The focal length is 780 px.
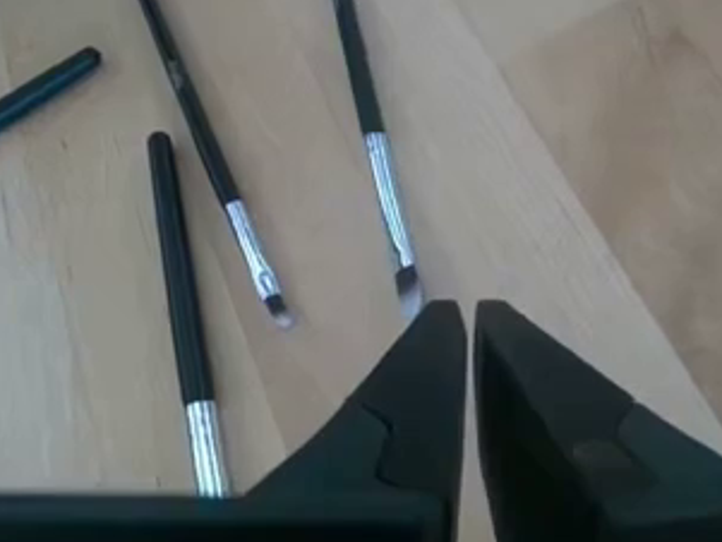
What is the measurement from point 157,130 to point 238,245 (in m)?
0.05

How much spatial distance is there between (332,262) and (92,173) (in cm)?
8.6

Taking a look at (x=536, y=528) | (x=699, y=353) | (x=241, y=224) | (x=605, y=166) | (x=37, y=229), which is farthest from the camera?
(x=37, y=229)

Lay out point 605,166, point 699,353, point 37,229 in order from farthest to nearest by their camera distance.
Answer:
point 37,229 → point 605,166 → point 699,353

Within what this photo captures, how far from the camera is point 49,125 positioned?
0.25 m

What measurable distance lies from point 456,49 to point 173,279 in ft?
0.34

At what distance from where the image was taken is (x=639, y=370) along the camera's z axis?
0.18 metres

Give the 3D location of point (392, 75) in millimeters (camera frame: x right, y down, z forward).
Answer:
(9, -57, 223)

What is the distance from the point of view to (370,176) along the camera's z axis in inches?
8.42

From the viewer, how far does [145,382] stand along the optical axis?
0.21 meters

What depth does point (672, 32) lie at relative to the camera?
0.20 m

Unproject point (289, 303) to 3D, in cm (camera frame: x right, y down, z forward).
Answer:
(-1.9, 0.8, 20.8)

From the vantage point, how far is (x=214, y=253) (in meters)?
0.22

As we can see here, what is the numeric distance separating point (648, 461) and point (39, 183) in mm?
225

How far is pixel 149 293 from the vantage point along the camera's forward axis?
0.22m

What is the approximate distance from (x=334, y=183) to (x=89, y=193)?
0.258 ft

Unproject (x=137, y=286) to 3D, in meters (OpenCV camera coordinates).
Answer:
(-0.062, 0.004, 0.223)

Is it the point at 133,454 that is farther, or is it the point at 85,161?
the point at 85,161

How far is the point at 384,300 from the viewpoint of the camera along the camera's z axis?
0.658 feet

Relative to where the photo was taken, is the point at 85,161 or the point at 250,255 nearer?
the point at 250,255

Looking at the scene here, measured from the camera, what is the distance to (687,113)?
0.19 metres

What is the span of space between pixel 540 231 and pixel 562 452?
132mm
